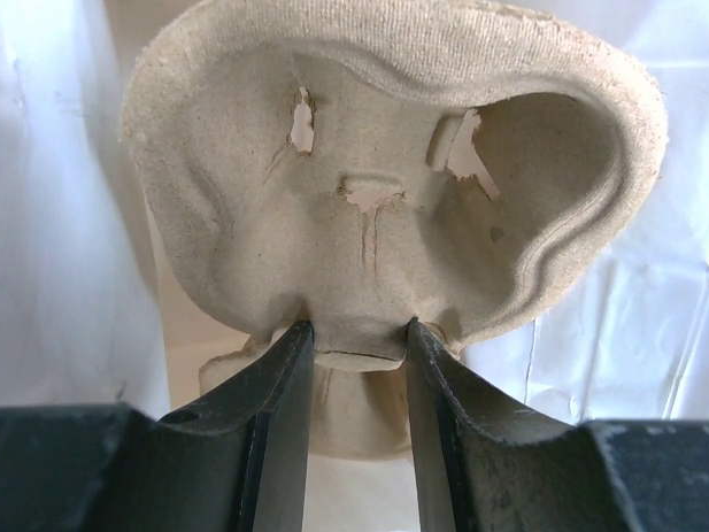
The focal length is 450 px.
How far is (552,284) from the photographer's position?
11.9 cm

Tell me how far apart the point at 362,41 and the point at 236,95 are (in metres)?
0.035

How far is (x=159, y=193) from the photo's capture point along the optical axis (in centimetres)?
9.5

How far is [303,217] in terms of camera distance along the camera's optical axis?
0.141m

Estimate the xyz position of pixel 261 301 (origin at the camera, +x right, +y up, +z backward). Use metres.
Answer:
(-0.027, -0.011, -0.134)

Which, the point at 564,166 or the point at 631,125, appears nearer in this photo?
the point at 631,125

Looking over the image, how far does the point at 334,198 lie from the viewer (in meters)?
0.143

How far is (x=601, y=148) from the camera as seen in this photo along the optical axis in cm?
8.9

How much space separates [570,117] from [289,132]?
0.070 m

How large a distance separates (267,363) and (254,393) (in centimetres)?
1.7

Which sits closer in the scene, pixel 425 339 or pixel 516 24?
pixel 516 24

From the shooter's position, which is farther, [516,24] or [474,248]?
[474,248]

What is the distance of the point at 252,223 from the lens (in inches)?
4.93

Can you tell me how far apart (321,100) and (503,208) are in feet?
0.185

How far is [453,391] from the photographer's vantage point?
85 mm

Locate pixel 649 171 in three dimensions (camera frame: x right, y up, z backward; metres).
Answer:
(0.059, 0.019, -0.088)

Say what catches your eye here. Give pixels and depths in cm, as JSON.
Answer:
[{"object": "pulp cup carrier", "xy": [379, 163], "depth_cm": 13.6}]

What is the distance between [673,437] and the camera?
3.2 centimetres
